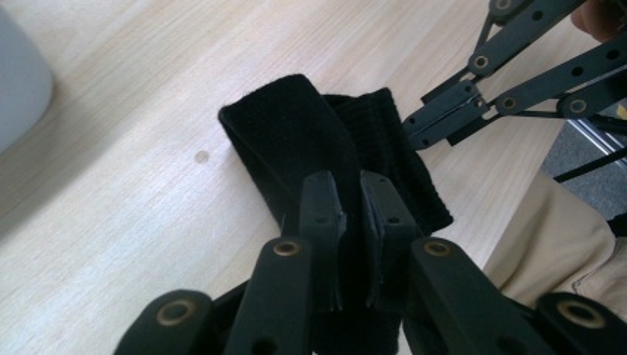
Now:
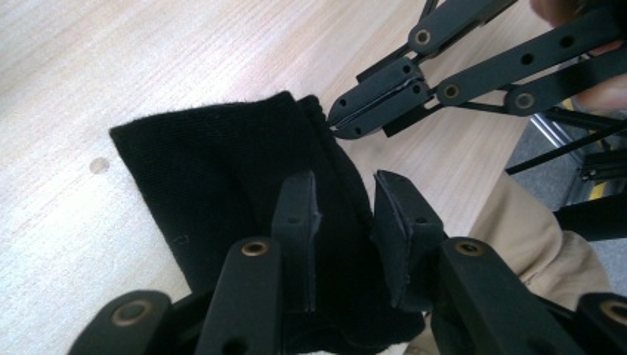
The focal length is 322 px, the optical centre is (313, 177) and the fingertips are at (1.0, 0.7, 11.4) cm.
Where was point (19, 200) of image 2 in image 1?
[148, 181]
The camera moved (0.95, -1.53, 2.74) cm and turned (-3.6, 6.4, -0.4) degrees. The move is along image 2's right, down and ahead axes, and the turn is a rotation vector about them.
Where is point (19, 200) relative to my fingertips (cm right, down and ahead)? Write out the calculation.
In image 1: (148, 181)
Lens distortion: small
Without the rotation = (148, 181) rotated by (3.6, -6.4, 0.4) degrees = (99, 159)
Parallax in x = 99 − 19 = 80 px
Pixels from centre = 99 − 313 = -214 px
Depth = (focal length × move right − pixels from centre × move ahead) / parallax = (322 × 0.95 − (-214) × 2.74) / 80 = (305.9 − (-586.36)) / 80 = 892.26 / 80 = 11.2 cm
Right of the camera = (x − centre x) × depth / focal length = (19 − 313) × 11.2 / 322 = -10.2 cm
Down from the camera = (y − centre y) × depth / focal length = (200 − 177) × 11.2 / 322 = 0.8 cm
From the fingertips = (right, down, depth) − fingertips = (-10.2, 0.8, 11.2) − (1.0, 0.7, 11.4) = (-11.2, 0.1, -0.2) cm
Between the fingers? no
